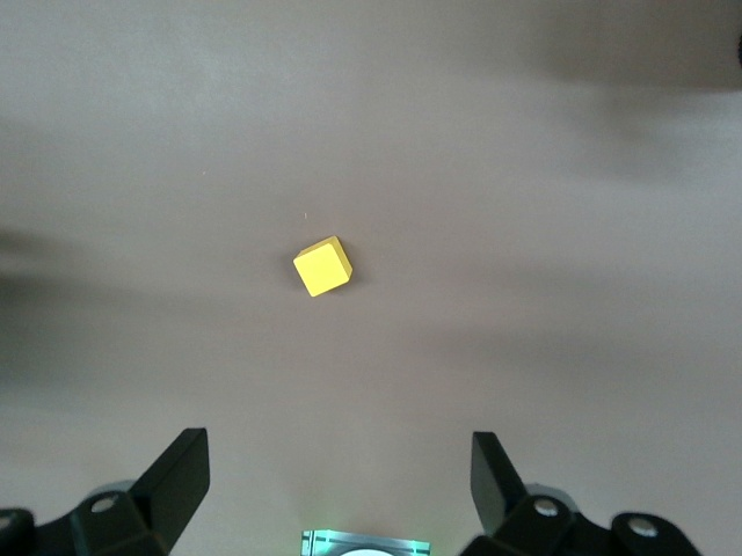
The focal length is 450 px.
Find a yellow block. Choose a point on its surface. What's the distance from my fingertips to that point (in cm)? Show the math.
Where the fingertips would meet: pixel (344, 443), depth ≈ 16.4 cm
Yellow block: pixel (322, 265), depth ≈ 51.0 cm
Forward = object depth − fingertip depth = 51.0 − 16.4 = 34.6 cm
Right of the fingertips ≈ -4.7 cm
Down from the fingertips ≈ -7.6 cm
Distance = √(forward² + right² + down²) = √(34.6² + (-4.7)² + (-7.6)²) = 35.7 cm
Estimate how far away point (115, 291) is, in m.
0.585
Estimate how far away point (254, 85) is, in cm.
51.2
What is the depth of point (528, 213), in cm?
53.8
